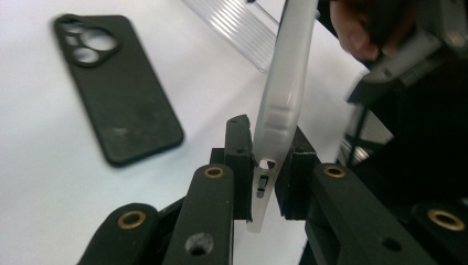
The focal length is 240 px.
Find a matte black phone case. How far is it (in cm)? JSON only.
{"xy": [130, 113], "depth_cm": 22.9}
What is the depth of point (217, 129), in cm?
27.7
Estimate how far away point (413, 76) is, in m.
0.128
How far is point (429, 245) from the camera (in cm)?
5.5
